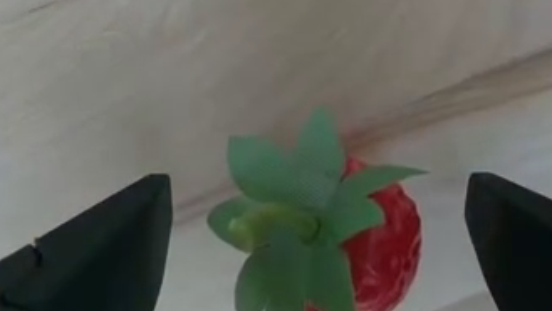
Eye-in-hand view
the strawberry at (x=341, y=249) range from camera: 9.9 centimeters
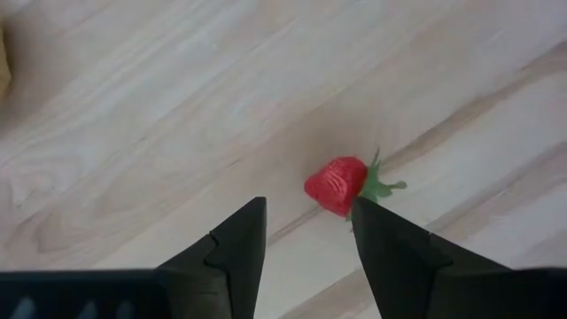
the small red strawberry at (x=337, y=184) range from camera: 14.4 centimeters
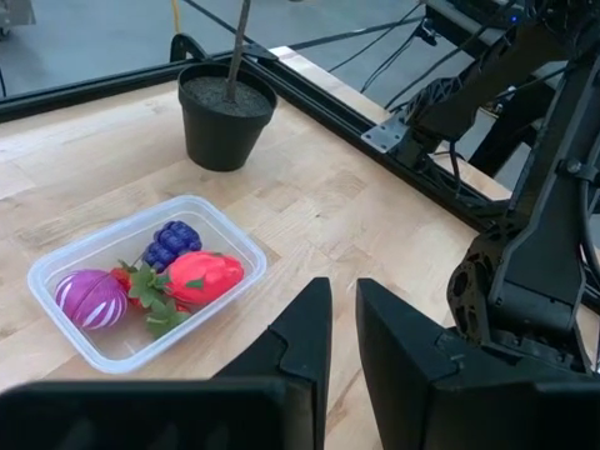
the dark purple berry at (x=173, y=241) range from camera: 37.9 centimeters
